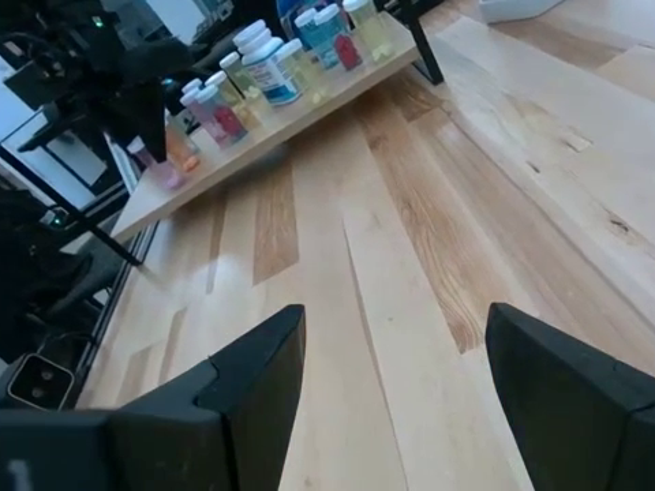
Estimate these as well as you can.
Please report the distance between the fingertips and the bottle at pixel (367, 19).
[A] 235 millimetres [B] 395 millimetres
[B]
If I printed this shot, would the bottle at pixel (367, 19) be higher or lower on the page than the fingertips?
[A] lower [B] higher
[B]
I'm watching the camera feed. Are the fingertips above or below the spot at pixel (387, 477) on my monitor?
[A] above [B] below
[A]
